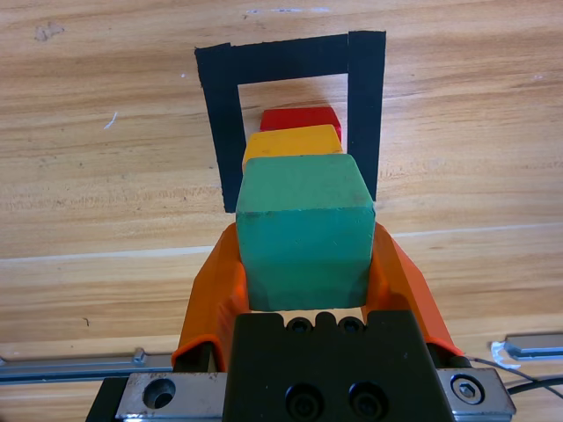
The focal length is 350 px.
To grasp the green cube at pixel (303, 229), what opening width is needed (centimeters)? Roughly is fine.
4
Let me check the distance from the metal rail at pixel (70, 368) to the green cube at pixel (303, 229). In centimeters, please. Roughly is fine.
31
